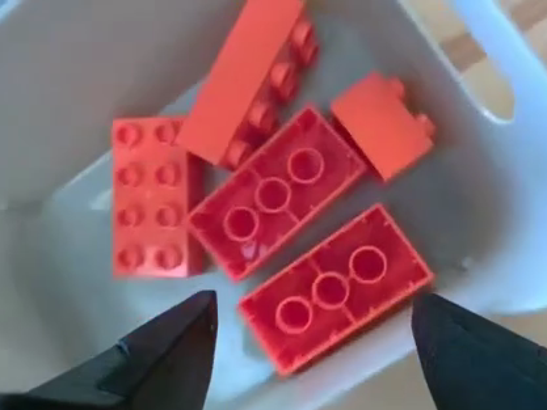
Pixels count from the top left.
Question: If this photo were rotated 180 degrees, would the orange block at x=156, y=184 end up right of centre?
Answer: Yes

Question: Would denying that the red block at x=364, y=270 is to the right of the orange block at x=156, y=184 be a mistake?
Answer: Yes

